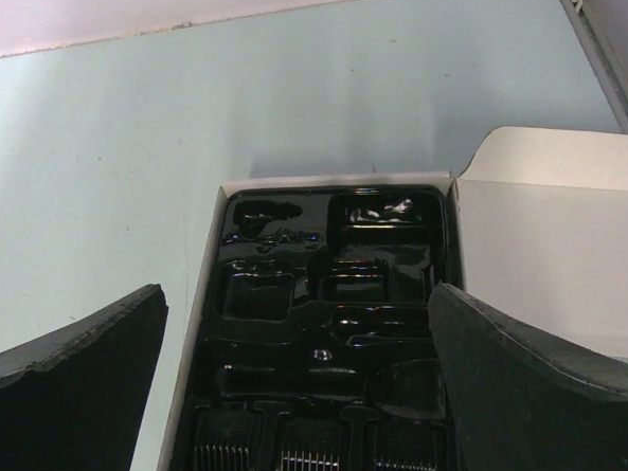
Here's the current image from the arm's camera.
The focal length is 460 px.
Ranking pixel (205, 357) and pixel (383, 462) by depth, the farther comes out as pixel (205, 357).
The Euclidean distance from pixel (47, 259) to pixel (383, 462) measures 405 millimeters.
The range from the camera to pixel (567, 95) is 491 millimeters.
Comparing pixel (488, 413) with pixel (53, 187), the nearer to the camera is pixel (488, 413).
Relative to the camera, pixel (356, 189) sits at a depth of 396 millimeters.
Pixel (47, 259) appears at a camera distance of 482 millimeters.
